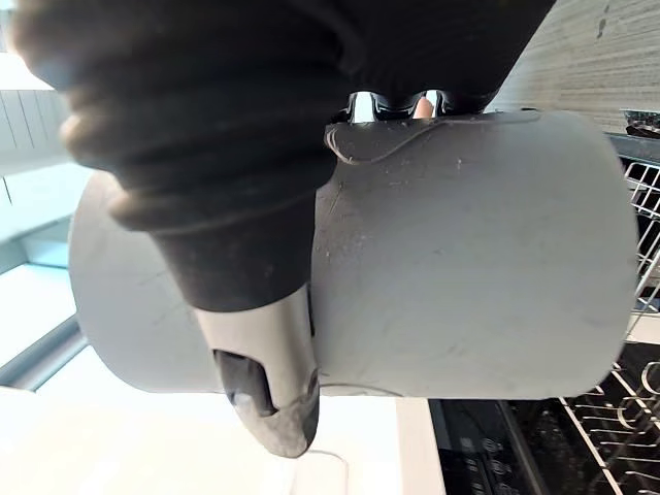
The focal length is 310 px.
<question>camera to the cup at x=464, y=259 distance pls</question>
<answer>7.5 cm.</answer>
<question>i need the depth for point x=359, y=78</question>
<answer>6.6 cm.</answer>
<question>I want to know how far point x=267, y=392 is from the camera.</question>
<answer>6.7 cm.</answer>
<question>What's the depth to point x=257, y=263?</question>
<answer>5.4 cm.</answer>
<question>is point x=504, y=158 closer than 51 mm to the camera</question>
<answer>No.</answer>
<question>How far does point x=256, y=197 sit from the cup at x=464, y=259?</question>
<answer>5.3 cm.</answer>
